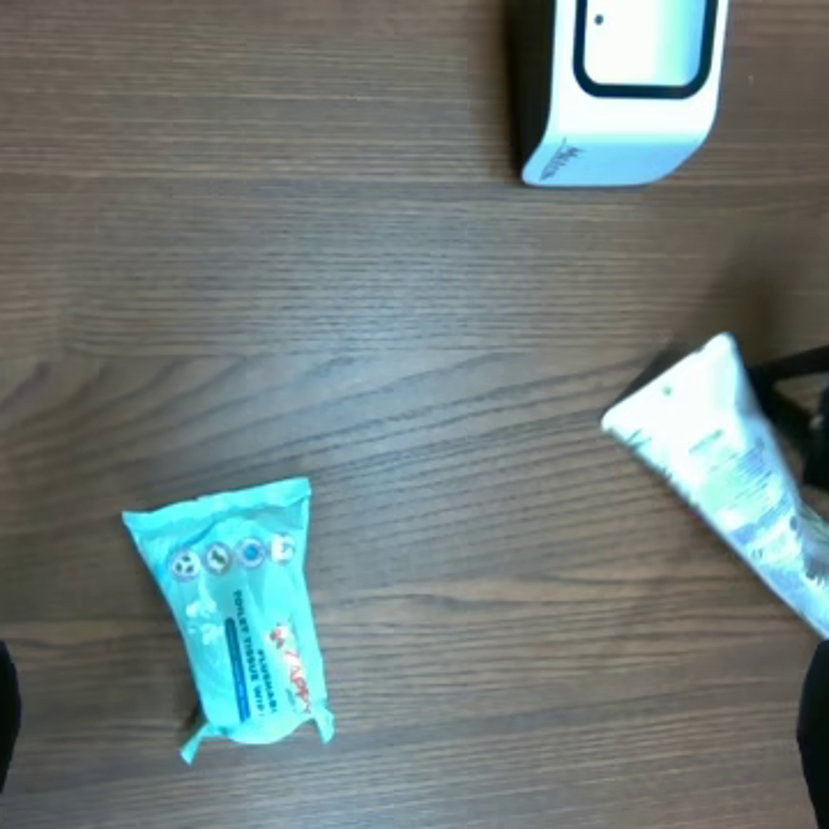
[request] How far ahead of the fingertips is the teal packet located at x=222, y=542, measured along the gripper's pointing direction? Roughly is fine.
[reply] 9 inches
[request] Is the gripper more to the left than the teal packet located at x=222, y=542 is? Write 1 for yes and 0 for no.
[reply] 0
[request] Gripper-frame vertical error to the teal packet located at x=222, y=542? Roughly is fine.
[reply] down by 5 inches
